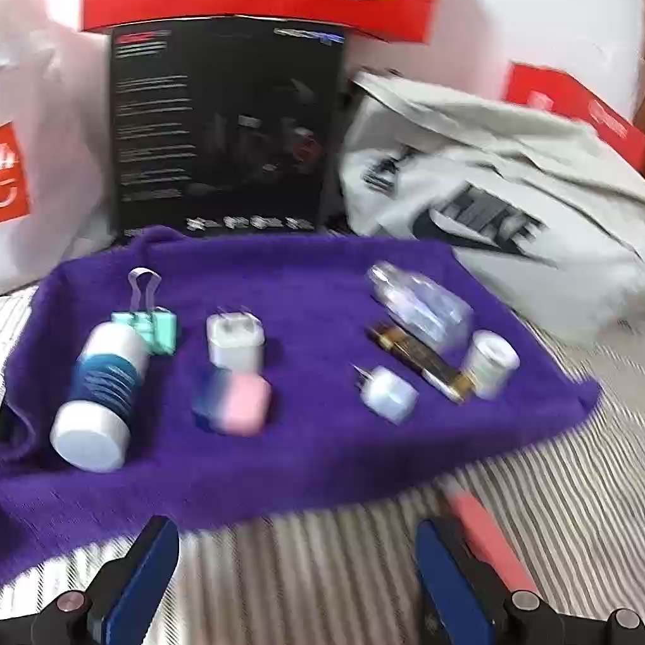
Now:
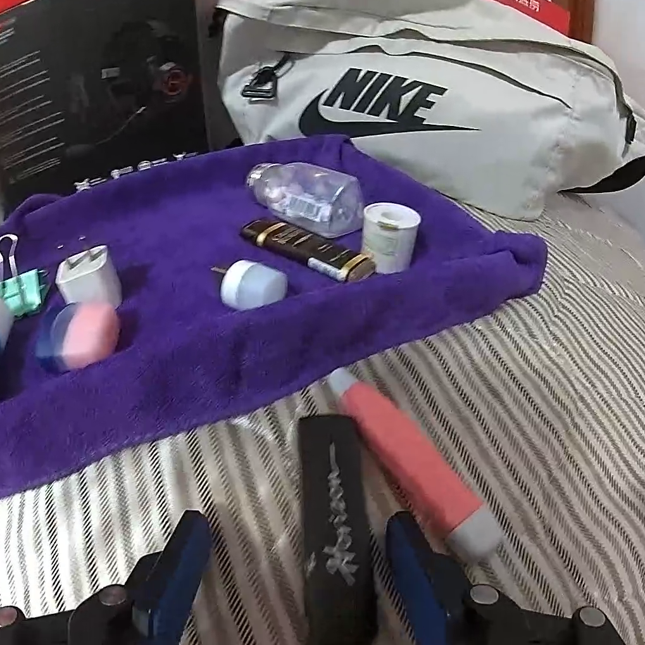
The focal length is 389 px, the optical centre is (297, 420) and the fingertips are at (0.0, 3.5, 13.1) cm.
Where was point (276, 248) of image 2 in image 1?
[399, 355]
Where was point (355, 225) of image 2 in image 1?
[459, 344]
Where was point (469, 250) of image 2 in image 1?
[549, 390]
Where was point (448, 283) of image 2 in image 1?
[533, 421]
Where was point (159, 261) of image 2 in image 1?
[291, 338]
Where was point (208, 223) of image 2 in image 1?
[332, 309]
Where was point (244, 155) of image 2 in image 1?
[363, 246]
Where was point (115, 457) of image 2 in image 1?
[267, 519]
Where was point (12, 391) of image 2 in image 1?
[155, 436]
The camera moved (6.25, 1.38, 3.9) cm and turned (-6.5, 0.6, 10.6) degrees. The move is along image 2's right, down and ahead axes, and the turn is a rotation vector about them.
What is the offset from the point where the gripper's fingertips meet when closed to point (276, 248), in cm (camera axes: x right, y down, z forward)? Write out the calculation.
Same point in image 1: (399, 355)
Lens distortion: small
Corrected for the turn = (399, 355) rotated by (6.5, -0.6, -10.6) degrees = (379, 291)
Disparity in x = 379 - 276 = 103 px
Pixels from centre = 379 - 297 = 82 px
Depth = (focal length * move right - pixels from centre * move ahead) / disparity = (389 * 6.25 - 82 * 3.9) / 103 = (2431.25 - 319.8) / 103 = 2111.45 / 103 = 20.5 cm
Right of the camera: about -1.2 cm
Down from the camera: about -9.7 cm
Offset = (right, down, depth) - fingertips = (-1.2, -9.7, 20.5) - (0.0, 3.5, 13.1) = (-1.2, -13.2, 7.4) cm
Between the fingers? no
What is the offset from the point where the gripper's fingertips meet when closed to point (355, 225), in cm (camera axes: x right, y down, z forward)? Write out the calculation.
Same point in image 1: (459, 344)
Lens distortion: too large to triangulate
Depth: about 21.2 cm
Right of the camera: about 3.5 cm
Down from the camera: about -11.8 cm
Offset = (right, down, depth) - fingertips = (3.5, -11.8, 21.2) - (0.0, 3.5, 13.1) = (3.5, -15.3, 8.1) cm
Between the fingers? no
